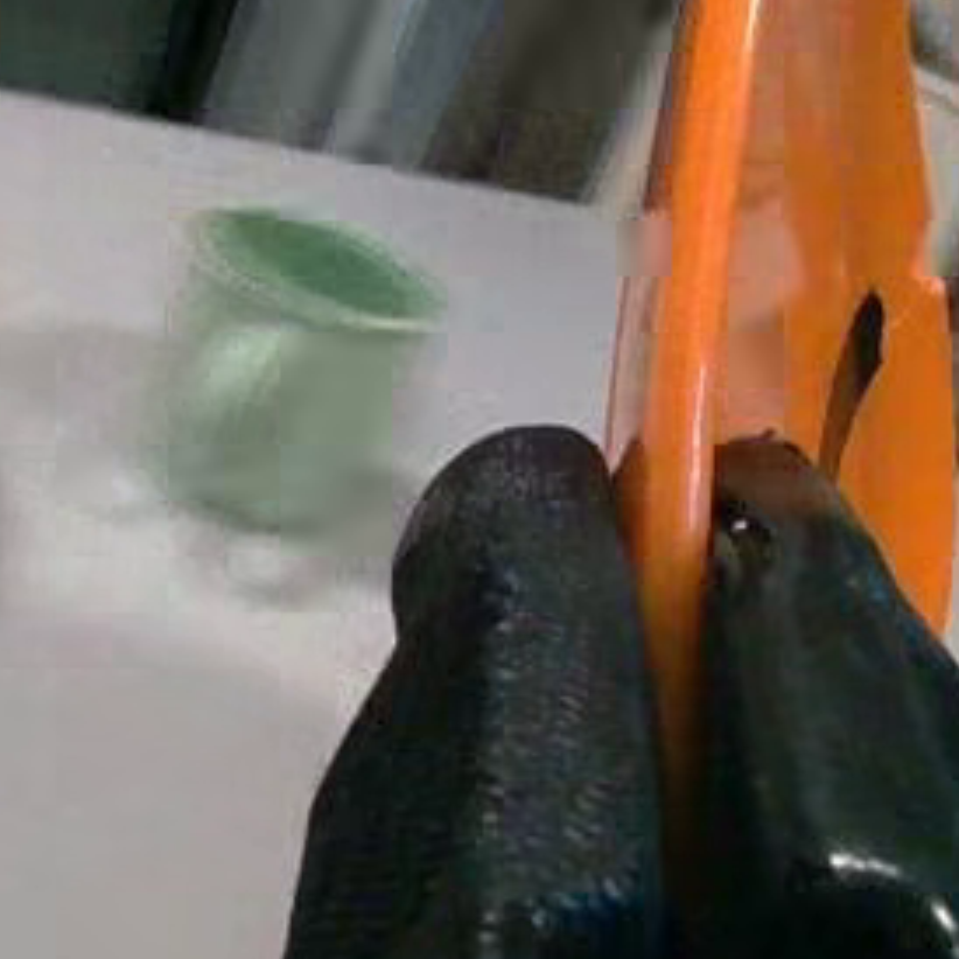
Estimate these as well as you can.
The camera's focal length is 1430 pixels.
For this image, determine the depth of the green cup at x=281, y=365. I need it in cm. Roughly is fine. 44 centimetres, roughly.
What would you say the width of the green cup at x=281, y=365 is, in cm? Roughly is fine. Something like 7 centimetres.
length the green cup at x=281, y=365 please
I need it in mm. I'd guess 111 millimetres.
